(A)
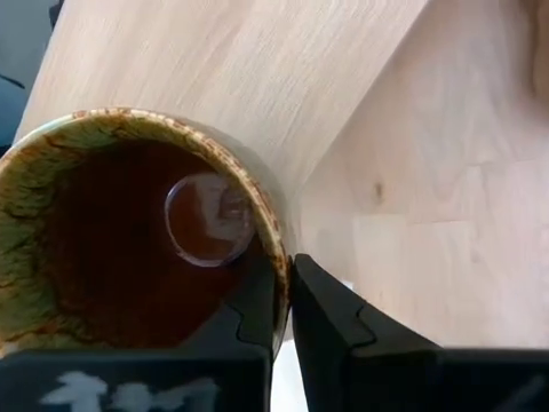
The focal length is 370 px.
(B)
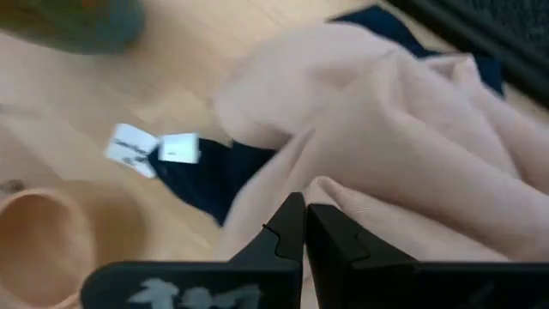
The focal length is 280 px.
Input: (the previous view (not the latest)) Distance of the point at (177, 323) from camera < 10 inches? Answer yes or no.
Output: yes
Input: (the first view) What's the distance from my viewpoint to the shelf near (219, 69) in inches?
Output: Depth: 8.2 inches.
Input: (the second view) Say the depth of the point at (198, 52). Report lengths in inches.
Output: Roughly 9.7 inches from the viewpoint.
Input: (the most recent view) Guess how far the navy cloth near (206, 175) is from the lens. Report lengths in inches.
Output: Close to 8.4 inches.
